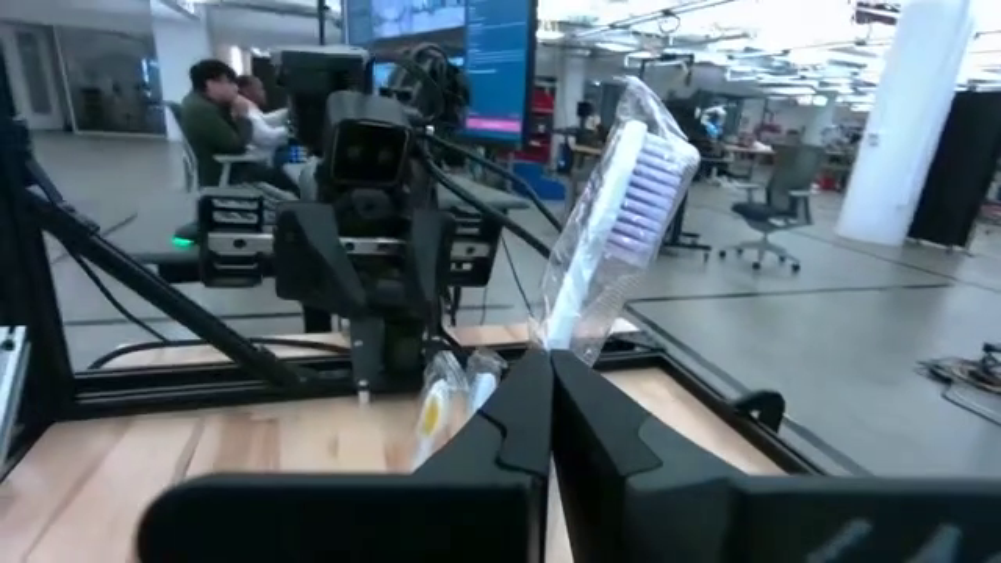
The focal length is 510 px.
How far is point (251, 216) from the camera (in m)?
0.298
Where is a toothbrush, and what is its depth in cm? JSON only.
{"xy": [642, 193], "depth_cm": 10.9}
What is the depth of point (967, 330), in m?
3.519
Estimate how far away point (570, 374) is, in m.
0.090
